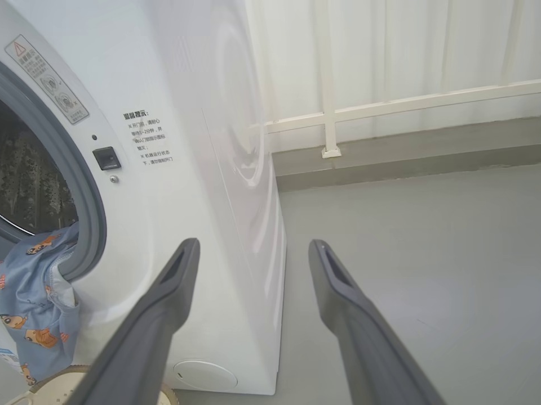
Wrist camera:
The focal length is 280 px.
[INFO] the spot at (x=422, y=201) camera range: 94.5 cm.
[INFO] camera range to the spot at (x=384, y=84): 113.3 cm.
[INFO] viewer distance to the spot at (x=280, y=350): 55.4 cm.
